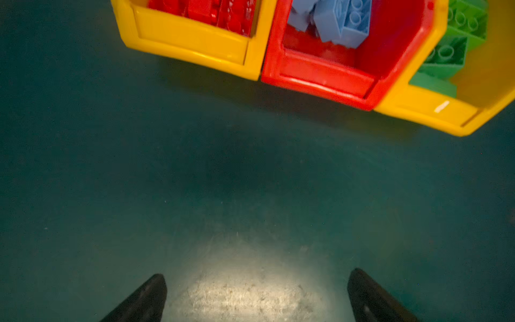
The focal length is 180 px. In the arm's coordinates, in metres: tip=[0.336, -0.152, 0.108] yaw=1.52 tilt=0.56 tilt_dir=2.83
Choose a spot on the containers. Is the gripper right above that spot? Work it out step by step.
Containers: at (320, 75)
Going straight down, the gripper lands at: (238, 227)
Error right in the picture ≈ 0.069 m
Error up in the picture ≈ 0.133 m
Picture right, in the arm's axes = (cos(yaw), sin(yaw)) = (cos(1.52), sin(1.52)) = (0.051, 0.999)
Picture up, in the arm's axes = (-sin(yaw), cos(yaw)) = (-0.999, 0.051)
Move = error right · picture right + error up · picture up = 0.069 · (0.051, 0.999) + 0.133 · (-0.999, 0.051) = (-0.129, 0.076) m
Goal = tip + move = (0.336, -0.152) + (-0.129, 0.076) = (0.207, -0.076) m
Distance to move = √((-0.129)² + 0.076²) = 0.150 m
Lined up (within 0.02 m)? 0.150 ≥ 0.02, so no
